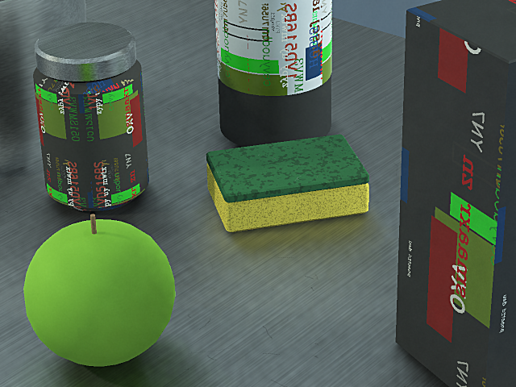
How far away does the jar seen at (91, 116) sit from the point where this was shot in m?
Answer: 0.807 m.
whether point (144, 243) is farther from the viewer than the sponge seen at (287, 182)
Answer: No.
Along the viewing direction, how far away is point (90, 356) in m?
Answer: 0.680 m.
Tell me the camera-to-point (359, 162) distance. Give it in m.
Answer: 0.836 m.
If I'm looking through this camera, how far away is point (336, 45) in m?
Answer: 1.058 m.
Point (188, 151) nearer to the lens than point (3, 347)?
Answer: No.
